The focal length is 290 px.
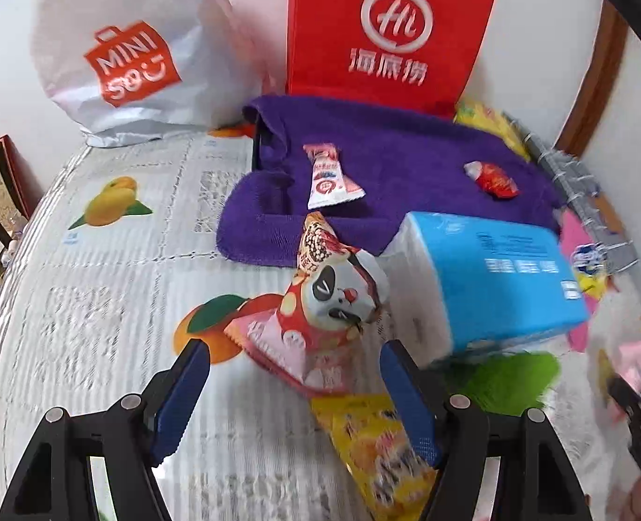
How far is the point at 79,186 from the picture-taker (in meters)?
0.218

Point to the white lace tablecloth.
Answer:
(103, 300)

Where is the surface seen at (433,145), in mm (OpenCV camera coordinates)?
(149, -150, 334)

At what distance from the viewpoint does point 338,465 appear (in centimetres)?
12.5

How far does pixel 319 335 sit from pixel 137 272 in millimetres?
140

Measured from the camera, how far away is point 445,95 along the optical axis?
0.988 feet

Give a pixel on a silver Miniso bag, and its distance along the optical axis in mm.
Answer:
(131, 51), 178 mm

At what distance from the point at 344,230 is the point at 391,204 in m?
0.089

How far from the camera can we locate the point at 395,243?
0.187m

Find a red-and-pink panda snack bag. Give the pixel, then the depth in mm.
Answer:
[324,314], 122 mm

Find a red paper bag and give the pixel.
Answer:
(389, 28)

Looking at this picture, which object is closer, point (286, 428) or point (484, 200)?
point (286, 428)

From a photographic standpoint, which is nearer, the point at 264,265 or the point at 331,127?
the point at 264,265

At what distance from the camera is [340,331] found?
0.127 meters

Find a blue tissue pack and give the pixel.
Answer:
[502, 286]

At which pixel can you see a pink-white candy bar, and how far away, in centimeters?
(331, 175), 20.7 centimeters

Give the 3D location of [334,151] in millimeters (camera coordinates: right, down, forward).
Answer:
(14, -96, 241)

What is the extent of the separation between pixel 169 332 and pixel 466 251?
0.182 meters

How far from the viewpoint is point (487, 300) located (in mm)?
133

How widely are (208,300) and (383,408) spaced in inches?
4.82

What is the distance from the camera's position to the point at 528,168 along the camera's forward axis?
290mm

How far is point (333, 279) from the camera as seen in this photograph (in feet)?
0.413

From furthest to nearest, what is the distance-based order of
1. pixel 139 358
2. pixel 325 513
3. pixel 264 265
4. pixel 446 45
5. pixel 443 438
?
pixel 446 45 → pixel 264 265 → pixel 139 358 → pixel 325 513 → pixel 443 438
